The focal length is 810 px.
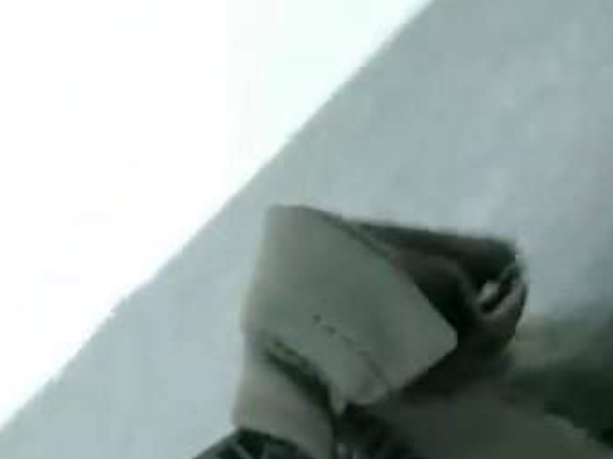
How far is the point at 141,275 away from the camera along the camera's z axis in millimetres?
575

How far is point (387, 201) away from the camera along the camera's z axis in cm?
49.2

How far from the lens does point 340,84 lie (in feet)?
1.84

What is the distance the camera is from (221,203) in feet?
1.87

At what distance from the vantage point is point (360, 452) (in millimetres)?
117

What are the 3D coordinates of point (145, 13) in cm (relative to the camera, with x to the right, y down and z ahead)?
(-9.0, -12.1, 47.8)

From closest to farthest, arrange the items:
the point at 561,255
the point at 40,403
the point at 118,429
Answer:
the point at 561,255
the point at 118,429
the point at 40,403

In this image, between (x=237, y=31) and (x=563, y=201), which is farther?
(x=237, y=31)

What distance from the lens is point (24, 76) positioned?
0.46 metres

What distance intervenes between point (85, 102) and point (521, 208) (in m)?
0.26

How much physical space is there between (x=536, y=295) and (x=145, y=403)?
258 millimetres

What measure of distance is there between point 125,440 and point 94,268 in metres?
0.12

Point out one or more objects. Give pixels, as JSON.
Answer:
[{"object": "olive shirt", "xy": [351, 304]}]

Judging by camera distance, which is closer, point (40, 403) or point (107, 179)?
point (107, 179)

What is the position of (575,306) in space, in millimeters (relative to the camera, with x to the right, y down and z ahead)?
(132, 37, 391)

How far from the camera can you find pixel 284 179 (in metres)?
0.55

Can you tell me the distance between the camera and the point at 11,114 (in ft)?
1.54

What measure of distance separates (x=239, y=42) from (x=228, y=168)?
0.283 ft
